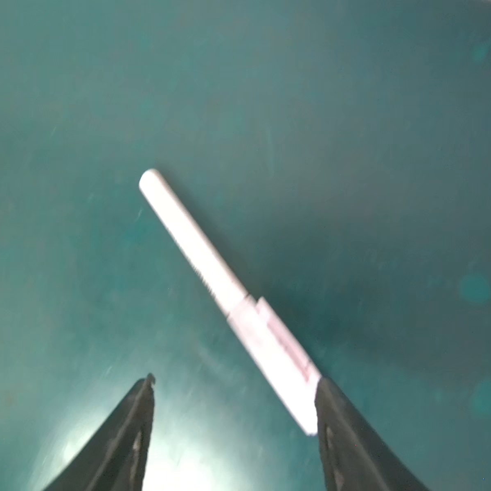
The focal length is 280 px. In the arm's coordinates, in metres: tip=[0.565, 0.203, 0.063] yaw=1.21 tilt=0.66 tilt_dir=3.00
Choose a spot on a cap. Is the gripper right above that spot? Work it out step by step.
Cap: at (273, 348)
Spot straight below the gripper: (244, 363)
Gap right in the picture ≈ 0.014 m
Gap up in the picture ≈ 0.009 m
Picture right, in the arm's axes = (cos(yaw), sin(yaw)) = (cos(1.21), sin(1.21)) = (0.353, 0.936)
Picture up, in the arm's axes = (-sin(yaw), cos(yaw)) = (-0.936, 0.353)
Move = gap right × picture right + gap up × picture up = 0.014 × (0.353, 0.936) + 0.009 × (-0.936, 0.353) = (-0.003, 0.016) m
New position = tip + move = (0.565, 0.203) + (-0.003, 0.016) = (0.562, 0.219) m
Distance to move = √((-0.003)² + 0.016²) = 0.016 m
Lined up (within 0.02 m)? 0.016 < 0.02, so yes
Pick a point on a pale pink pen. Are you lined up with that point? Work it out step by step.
Pale pink pen: at (196, 242)
Spot straight below the gripper: (244, 363)
Gap right in the picture ≈ -0.023 m
Gap up in the picture ≈ 0.054 m
Picture right, in the arm's axes = (cos(yaw), sin(yaw)) = (cos(1.21), sin(1.21)) = (0.353, 0.936)
Picture up, in the arm's axes = (-sin(yaw), cos(yaw)) = (-0.936, 0.353)
Move = gap right × picture right + gap up × picture up = -0.023 × (0.353, 0.936) + 0.054 × (-0.936, 0.353) = (-0.059, -0.002) m
New position = tip + move = (0.565, 0.203) + (-0.059, -0.002) = (0.506, 0.201) m
Distance to move = √((-0.059)² + (-0.002)²) = 0.059 m
Lined up (within 0.02 m)? 0.059 ≥ 0.02, so no
